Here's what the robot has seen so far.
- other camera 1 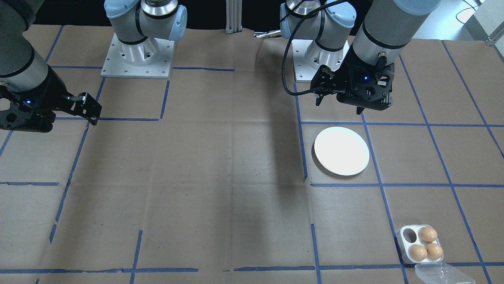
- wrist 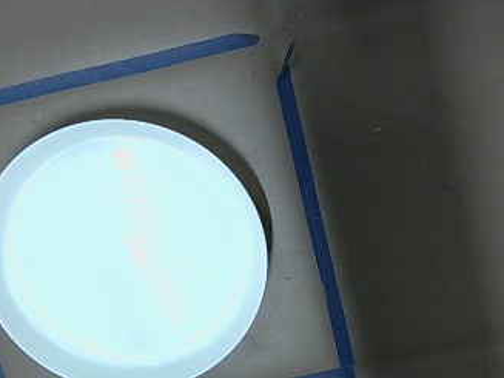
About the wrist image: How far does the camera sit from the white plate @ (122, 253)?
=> 18.4 inches
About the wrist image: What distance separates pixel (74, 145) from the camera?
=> 17.6 inches
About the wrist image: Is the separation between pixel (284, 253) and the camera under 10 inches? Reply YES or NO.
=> NO
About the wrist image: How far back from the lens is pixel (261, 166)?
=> 17.8 inches
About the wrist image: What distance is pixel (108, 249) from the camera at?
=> 18.4 inches
